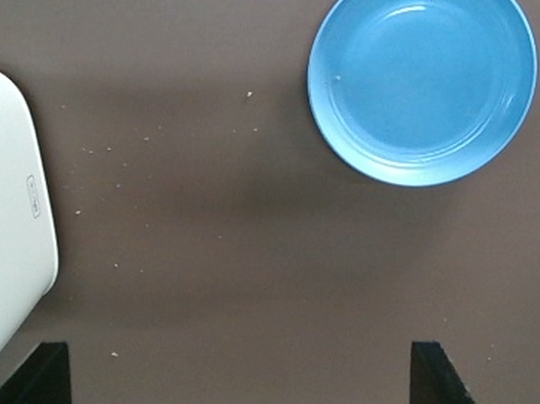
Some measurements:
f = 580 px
Prompt: Does a forward translation of 20 centimetres leave the gripper's fingertips short of the point level with the blue plate at (424,72)? (yes/no)
Response: Yes

Prompt: Based on the image, should the gripper go left or right to retreat from the blue plate at (424,72)?
Response: left

Prompt: What's the vertical direction in the image for the gripper to retreat from the blue plate at (424,72)?
Response: down

